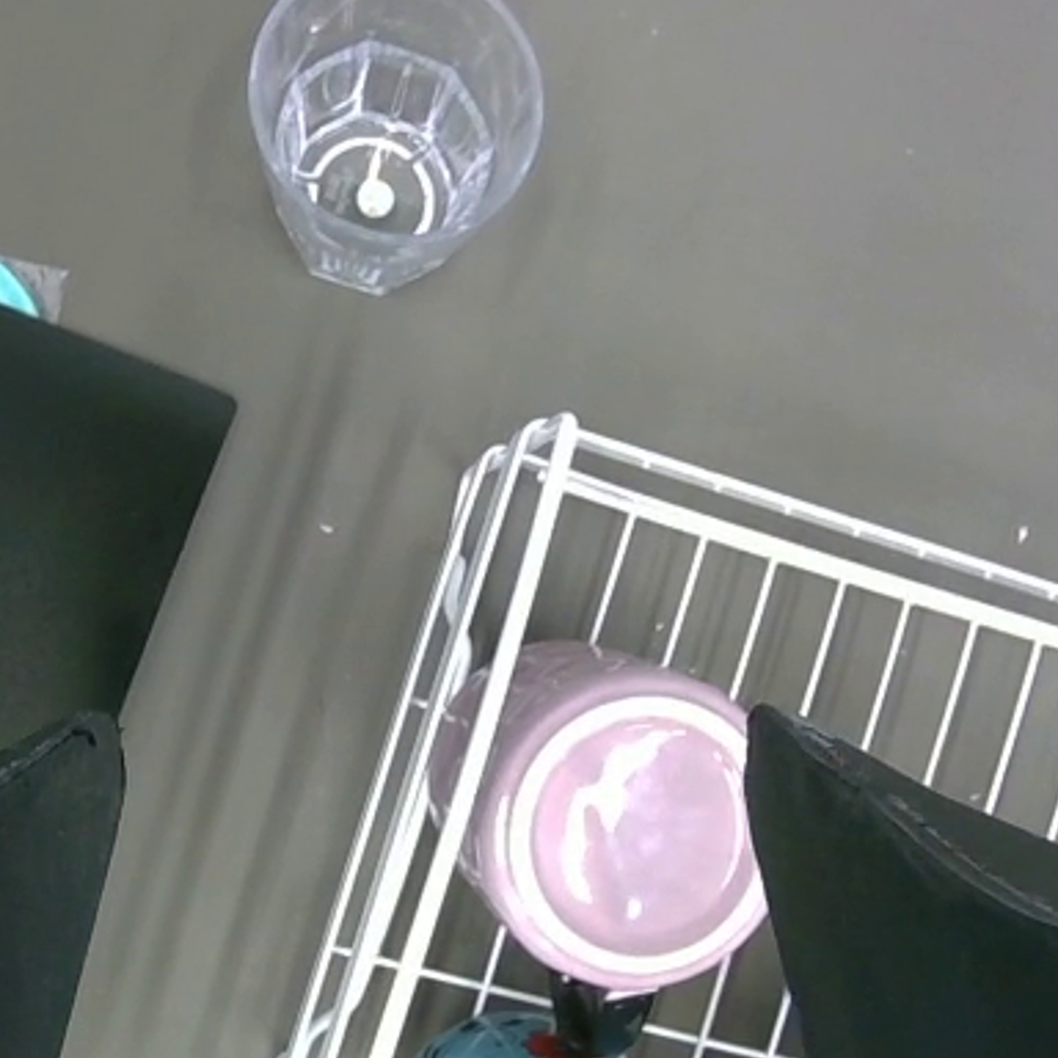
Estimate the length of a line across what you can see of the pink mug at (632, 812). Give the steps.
Physical size ≈ 8.1 cm
Edges: (581, 979), (675, 674)
Apparent size = √((675 - 581)² + (979 - 674)²) = 319 px
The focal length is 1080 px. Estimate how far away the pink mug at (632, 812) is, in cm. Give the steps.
Distance from the camera = focal length × physical size / apparent size = 1080 × 8.1 / 319 = 27.4 cm
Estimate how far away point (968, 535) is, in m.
0.42
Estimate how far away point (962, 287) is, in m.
0.42
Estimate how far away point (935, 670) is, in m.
0.42
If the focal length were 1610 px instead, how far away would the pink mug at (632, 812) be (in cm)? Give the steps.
Distance from the camera = focal length × physical size / apparent size = 1610 × 8.1 / 319 = 40.9 cm
